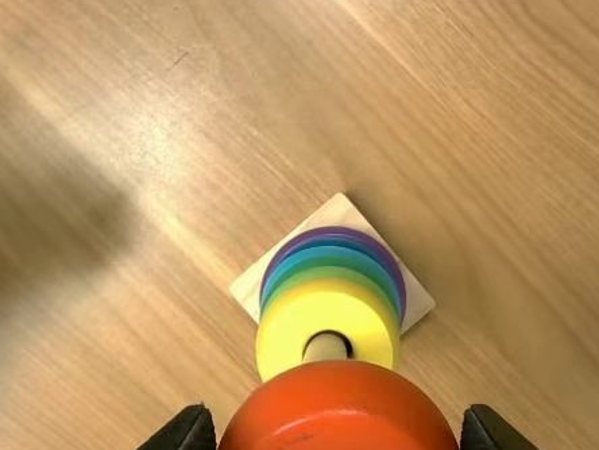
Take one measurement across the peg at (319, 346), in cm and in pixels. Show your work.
Real span ≈ 1.3 cm
Endpoints: (305, 348), (346, 345)
Span in the image = √((346 - 305)² + (348 - 345)²) = 41 px
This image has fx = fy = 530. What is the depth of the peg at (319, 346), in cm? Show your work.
Distance from the camera = focal length × real span / span in the image = 530 × 1.3 / 41 = 16.8 cm
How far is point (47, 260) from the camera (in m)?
0.31
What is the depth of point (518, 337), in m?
0.32
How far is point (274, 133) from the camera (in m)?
0.30
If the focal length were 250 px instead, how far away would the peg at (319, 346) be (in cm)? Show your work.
Distance from the camera = focal length × real span / span in the image = 250 × 1.3 / 41 = 7.9 cm
